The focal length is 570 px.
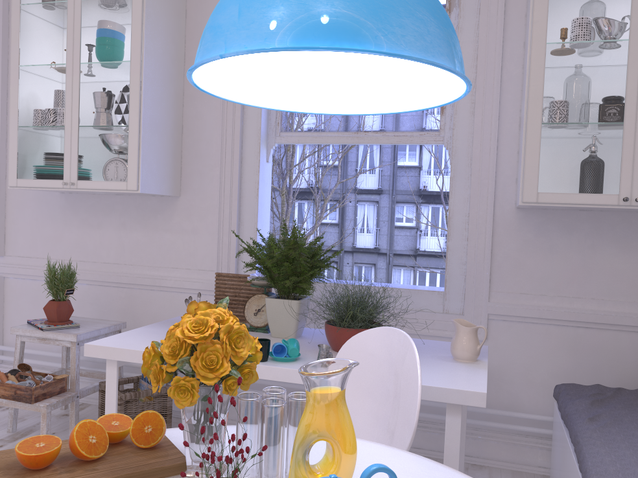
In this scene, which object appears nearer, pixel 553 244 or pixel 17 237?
pixel 553 244

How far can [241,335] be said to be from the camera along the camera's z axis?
3.48ft

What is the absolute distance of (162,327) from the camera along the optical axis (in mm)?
2621

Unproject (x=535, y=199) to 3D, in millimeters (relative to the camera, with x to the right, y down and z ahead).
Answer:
(882, -162, 2334)

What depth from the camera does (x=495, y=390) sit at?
2.78m

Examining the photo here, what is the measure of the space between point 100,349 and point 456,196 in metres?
1.77

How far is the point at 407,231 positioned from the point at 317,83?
4892 millimetres

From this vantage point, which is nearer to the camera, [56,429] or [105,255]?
[56,429]

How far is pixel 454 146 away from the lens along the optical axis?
2.84 meters

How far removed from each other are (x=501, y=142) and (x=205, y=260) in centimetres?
168

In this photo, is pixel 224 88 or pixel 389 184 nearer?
pixel 224 88

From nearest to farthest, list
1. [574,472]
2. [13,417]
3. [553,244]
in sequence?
[574,472], [553,244], [13,417]

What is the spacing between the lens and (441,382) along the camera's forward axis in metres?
1.91

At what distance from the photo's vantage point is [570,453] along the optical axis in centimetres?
199

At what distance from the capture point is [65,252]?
349cm

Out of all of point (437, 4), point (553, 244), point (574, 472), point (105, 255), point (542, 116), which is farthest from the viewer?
point (105, 255)

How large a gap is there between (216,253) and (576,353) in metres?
1.90

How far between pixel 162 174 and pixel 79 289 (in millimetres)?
973

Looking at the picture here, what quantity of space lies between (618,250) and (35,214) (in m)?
3.25

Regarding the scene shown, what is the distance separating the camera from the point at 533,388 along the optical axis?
8.94 ft

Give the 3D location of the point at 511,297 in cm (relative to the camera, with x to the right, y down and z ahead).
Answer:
(92, 28, 274)

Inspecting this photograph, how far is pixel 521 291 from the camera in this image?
273cm

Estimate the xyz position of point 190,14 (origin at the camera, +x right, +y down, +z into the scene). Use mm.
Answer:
(-715, -1248, 3204)
